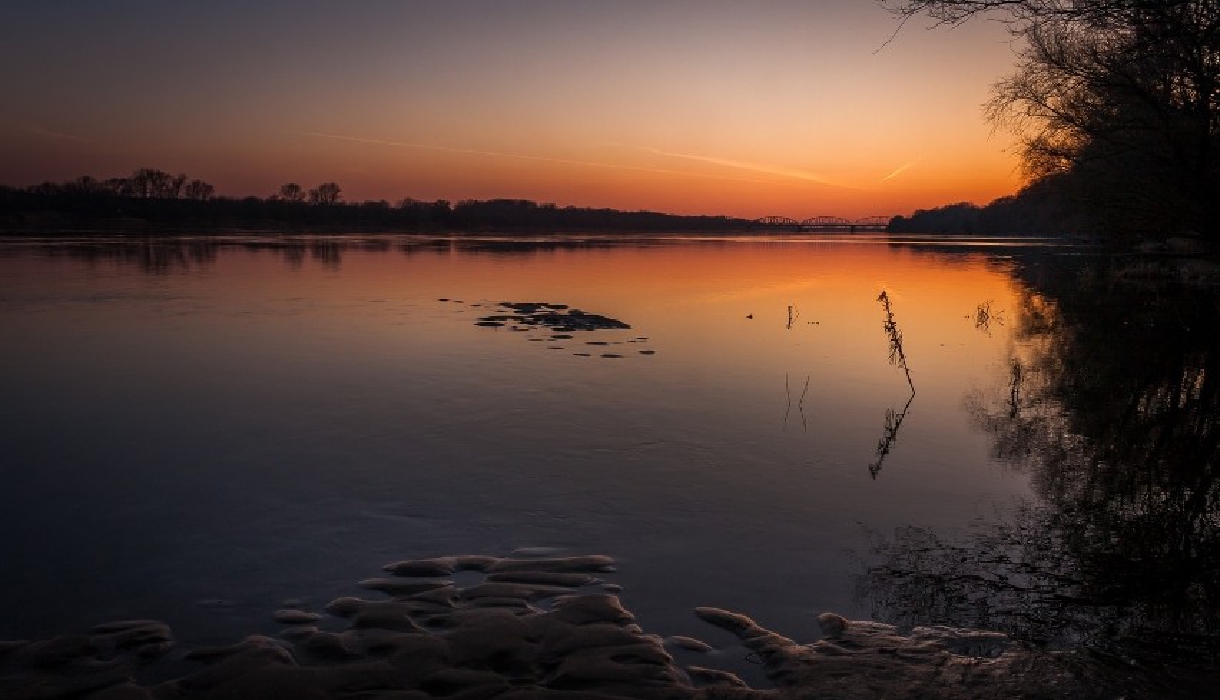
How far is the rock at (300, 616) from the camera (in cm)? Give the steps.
Edges: (273, 616), (322, 616)
Real size: about 34.6 cm
Size in pixels = 322 - 273 = 49 px
Focal length: about 780 px
Depth = focal length * real size / size in pixels = 780 * 34.6 / 49 = 550.8 cm
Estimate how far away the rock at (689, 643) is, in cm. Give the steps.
Edges: (666, 639), (713, 649)
Real size: about 32.6 cm
Size in pixels = sqrt((713 - 666)^2 + (649 - 639)^2) = 48 px
Depth = focal length * real size / size in pixels = 780 * 32.6 / 48 = 529.8 cm
